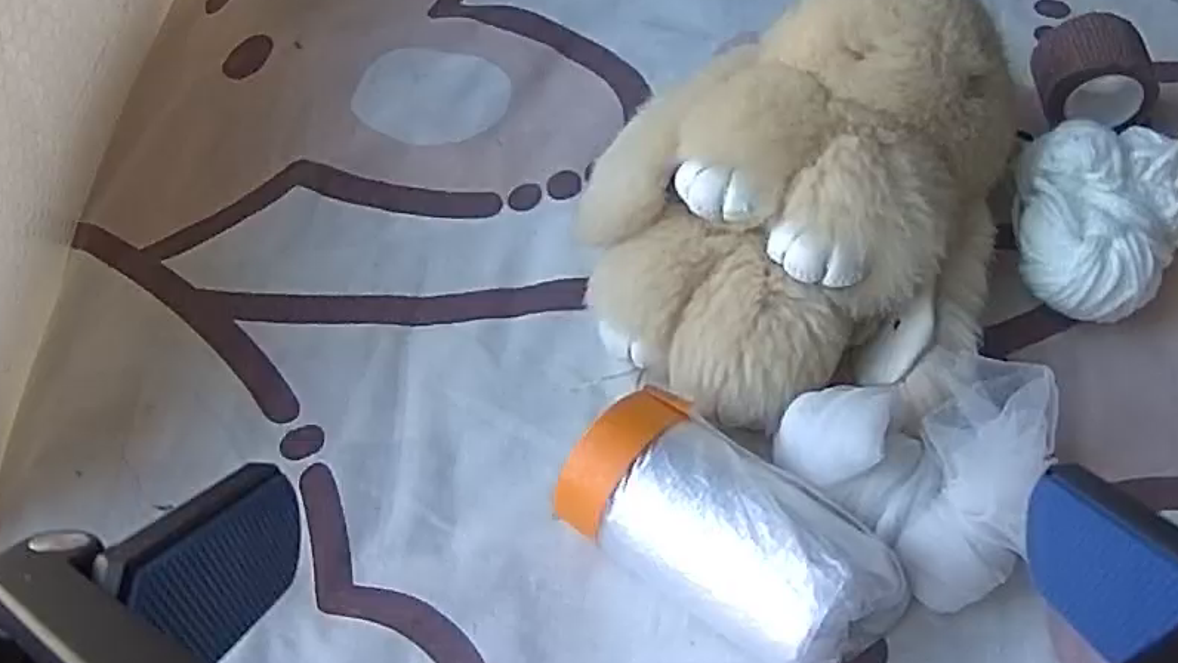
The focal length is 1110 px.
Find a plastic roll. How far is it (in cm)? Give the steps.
Pixel: (740, 545)
Edge pixels: (585, 434), (876, 640)
Apparent size = sqrt((876 - 585)^2 + (640 - 434)^2) = 357 px
True size ≈ 9.4 cm
Distance from the camera = focal length * true size / apparent size = 1110 * 9.4 / 357 = 29.2 cm
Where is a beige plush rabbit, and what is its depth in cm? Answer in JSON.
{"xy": [807, 190], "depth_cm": 29.7}
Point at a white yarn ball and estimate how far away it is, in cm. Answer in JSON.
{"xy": [1103, 219], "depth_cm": 31.6}
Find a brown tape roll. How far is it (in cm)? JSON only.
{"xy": [1095, 67], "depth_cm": 35.1}
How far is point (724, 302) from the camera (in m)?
0.306
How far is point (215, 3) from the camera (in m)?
0.472
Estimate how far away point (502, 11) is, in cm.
44.0
